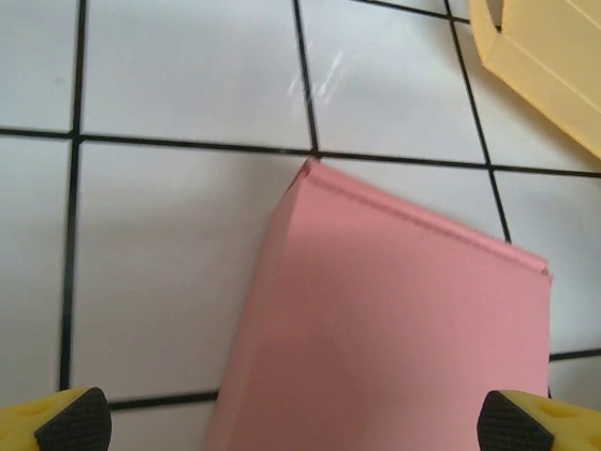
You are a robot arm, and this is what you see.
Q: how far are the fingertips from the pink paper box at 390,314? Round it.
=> 6 centimetres
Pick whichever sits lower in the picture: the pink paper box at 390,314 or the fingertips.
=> the fingertips
